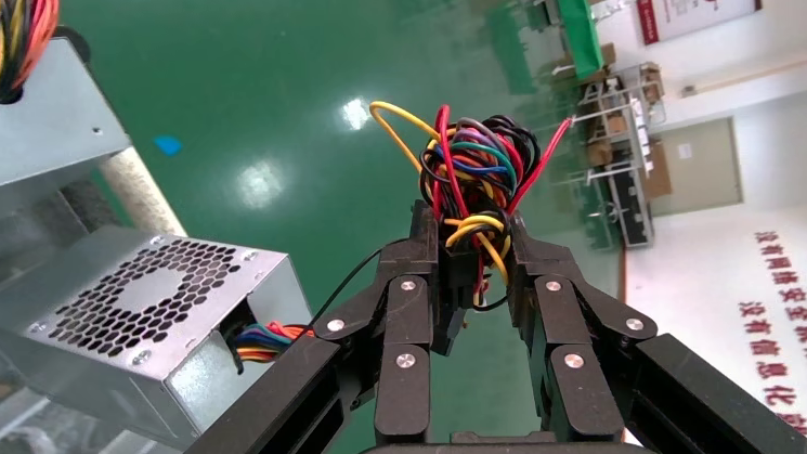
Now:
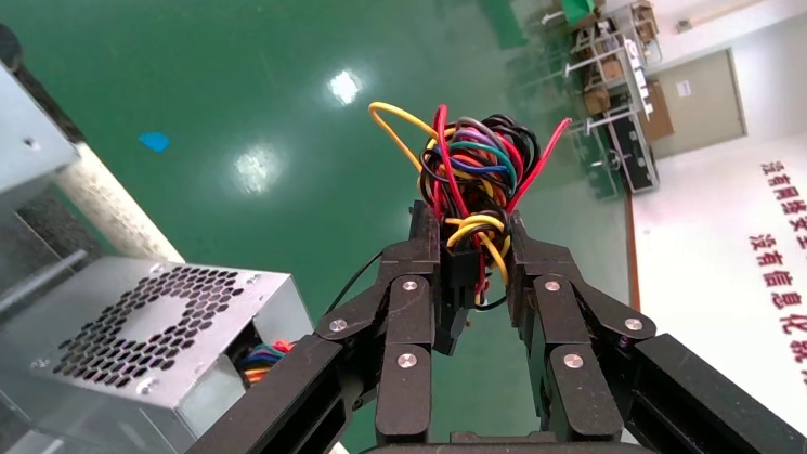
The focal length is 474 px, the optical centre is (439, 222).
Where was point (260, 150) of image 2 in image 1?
[266, 164]
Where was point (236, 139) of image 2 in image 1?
[244, 151]
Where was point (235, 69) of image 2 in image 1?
[253, 86]
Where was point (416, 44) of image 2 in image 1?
[429, 81]
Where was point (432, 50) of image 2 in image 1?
[444, 88]
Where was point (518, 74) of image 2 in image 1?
[526, 119]
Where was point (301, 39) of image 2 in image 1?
[320, 65]
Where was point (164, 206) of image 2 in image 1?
hidden
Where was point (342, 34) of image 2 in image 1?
[359, 64]
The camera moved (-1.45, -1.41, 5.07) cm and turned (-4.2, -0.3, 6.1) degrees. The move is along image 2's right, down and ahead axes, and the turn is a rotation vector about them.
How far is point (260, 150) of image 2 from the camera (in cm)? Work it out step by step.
Match in image 1: (266, 164)
Lens distortion: small
Without the rotation = (266, 164) rotated by (4.2, 0.3, -6.1) degrees = (260, 147)
Disparity in y = 147 - 150 = -3 px, too small to triangulate
Depth by eye ≈ 167.3 cm
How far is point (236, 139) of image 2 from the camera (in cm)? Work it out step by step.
Match in image 1: (244, 151)
Lens distortion: small
Without the rotation = (244, 151) rotated by (4.2, 0.3, -6.1) degrees = (236, 137)
Disparity in y = 137 - 139 = -2 px, too small to triangulate
Depth by eye ≈ 158.8 cm
